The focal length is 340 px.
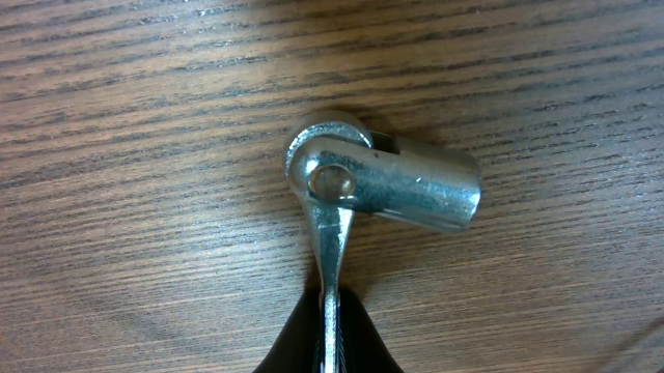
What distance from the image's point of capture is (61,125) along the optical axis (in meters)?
0.071

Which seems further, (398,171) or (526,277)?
(526,277)

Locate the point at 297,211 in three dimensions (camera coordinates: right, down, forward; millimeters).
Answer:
(-9, 6, 82)

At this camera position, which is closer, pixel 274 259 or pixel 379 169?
pixel 379 169

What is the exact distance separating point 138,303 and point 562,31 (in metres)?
0.125

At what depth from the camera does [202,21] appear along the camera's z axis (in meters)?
0.060

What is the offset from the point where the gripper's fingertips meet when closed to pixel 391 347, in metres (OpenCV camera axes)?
(0.020, 0.019, 0.014)

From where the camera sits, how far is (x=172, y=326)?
4.17 inches

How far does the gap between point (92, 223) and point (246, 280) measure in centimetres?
4.2

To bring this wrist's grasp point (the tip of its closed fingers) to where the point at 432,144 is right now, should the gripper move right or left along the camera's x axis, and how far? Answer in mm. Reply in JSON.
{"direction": "right", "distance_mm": 22}

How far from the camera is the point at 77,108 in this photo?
6.9 centimetres

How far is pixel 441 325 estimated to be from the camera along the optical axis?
0.340ft

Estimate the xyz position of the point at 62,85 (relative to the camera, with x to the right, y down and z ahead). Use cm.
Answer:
(-5.4, -2.1, 6.7)

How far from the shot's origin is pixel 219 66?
65 millimetres

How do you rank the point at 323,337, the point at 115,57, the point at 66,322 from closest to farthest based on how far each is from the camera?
the point at 115,57, the point at 323,337, the point at 66,322

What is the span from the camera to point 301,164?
0.065m

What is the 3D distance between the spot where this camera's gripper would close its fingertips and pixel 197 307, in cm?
4.0

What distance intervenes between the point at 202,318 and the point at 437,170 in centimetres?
8.3

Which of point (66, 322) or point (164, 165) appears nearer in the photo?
point (164, 165)

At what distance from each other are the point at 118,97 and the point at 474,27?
0.070 meters

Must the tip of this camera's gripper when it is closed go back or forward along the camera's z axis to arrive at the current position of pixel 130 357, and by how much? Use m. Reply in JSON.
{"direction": "forward", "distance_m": 0.020}

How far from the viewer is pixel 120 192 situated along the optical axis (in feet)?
0.261

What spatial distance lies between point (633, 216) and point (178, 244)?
0.376 ft

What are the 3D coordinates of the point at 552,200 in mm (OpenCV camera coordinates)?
(52, 3, 79)

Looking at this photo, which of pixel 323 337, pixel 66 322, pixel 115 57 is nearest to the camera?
pixel 115 57

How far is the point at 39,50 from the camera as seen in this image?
6.3 centimetres

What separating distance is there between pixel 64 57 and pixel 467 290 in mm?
110
